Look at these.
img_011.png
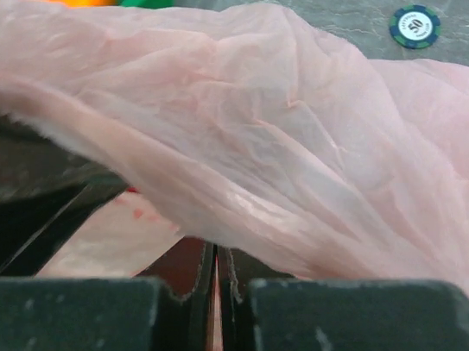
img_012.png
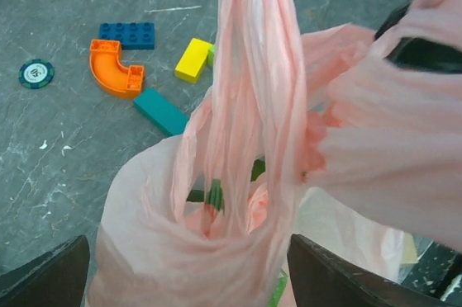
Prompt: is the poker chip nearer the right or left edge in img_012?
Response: left

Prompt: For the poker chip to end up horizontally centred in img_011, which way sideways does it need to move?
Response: left

